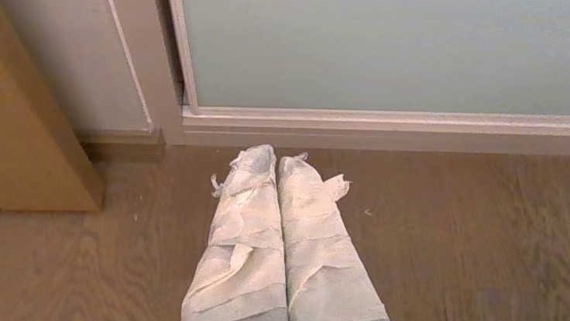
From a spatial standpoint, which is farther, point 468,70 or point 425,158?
point 425,158

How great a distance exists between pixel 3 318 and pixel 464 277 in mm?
655

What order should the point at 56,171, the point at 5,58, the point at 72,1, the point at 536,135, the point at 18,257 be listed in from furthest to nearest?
1. the point at 536,135
2. the point at 18,257
3. the point at 56,171
4. the point at 72,1
5. the point at 5,58

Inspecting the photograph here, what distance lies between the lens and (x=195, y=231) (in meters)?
0.737

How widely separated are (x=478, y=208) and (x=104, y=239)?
564 mm

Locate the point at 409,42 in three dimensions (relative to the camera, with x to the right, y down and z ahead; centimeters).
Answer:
(14.9, -14.3, 64.3)

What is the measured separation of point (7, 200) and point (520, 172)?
2.539ft

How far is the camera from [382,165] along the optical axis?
817mm

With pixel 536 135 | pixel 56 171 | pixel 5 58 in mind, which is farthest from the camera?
pixel 536 135

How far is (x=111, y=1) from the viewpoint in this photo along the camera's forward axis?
526 mm

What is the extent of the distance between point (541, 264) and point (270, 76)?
1.544ft

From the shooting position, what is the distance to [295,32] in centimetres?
61.8

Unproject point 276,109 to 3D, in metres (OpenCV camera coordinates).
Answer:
(-0.015, -0.076, 0.770)

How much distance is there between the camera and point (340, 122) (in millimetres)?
777

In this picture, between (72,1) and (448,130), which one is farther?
(448,130)

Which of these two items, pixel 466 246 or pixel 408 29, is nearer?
pixel 408 29

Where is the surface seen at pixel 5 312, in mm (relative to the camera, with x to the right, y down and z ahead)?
(-396, 215, 657)

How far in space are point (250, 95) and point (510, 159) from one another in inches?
16.77

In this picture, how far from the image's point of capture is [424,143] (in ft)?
2.686

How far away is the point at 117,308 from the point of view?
67.4cm

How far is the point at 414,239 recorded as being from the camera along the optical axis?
0.760 metres

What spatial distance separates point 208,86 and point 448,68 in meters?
0.320

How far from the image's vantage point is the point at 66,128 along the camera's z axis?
580 millimetres
